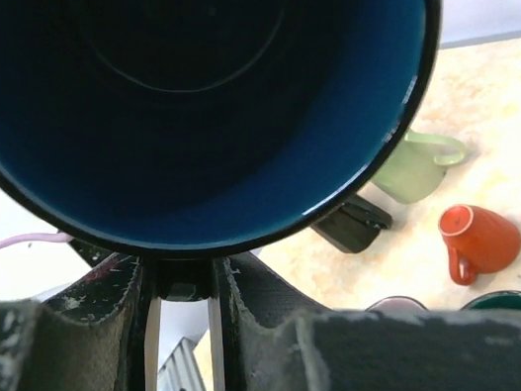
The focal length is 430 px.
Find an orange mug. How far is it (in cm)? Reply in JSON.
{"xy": [482, 238], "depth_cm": 41.3}
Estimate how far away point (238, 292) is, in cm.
8.0
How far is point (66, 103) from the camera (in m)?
0.119
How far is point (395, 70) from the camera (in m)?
0.092
